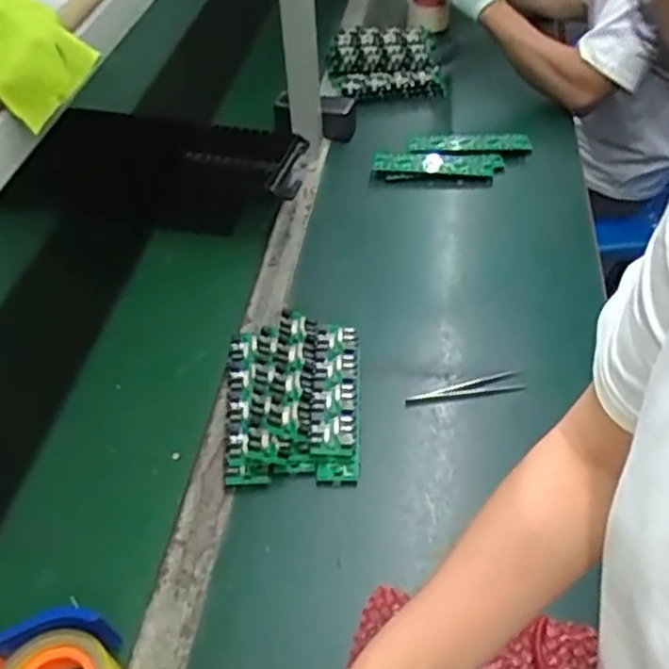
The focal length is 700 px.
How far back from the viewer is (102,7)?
460 mm

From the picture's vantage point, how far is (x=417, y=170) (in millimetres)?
1054

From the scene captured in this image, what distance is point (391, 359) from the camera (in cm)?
88.3

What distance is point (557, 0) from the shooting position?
4.611ft

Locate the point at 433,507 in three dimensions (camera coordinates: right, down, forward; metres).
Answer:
(0.097, 0.168, 0.683)

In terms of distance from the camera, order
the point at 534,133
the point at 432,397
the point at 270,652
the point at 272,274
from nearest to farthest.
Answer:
the point at 270,652 < the point at 432,397 < the point at 272,274 < the point at 534,133

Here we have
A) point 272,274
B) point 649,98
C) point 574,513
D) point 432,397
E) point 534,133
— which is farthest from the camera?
point 649,98

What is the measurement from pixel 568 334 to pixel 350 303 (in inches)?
11.25

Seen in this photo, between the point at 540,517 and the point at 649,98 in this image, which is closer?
the point at 540,517

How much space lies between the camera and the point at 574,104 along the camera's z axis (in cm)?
113.0

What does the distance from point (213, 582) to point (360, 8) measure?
1.246 m

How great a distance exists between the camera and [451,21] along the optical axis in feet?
4.518

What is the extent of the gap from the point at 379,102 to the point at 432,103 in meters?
0.097

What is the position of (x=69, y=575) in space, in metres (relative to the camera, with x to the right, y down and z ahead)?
(-0.251, 0.228, 0.665)

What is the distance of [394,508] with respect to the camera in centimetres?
68.3

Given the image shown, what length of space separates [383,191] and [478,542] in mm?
705

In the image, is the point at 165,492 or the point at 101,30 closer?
the point at 101,30

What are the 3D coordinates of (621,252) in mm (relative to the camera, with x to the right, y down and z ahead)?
(567, -161, 1389)

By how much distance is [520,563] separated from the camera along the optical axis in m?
0.424

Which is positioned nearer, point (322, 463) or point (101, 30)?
point (101, 30)

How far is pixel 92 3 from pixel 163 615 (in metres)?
0.486

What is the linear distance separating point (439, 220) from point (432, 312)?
6.53 inches

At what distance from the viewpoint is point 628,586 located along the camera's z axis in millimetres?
330
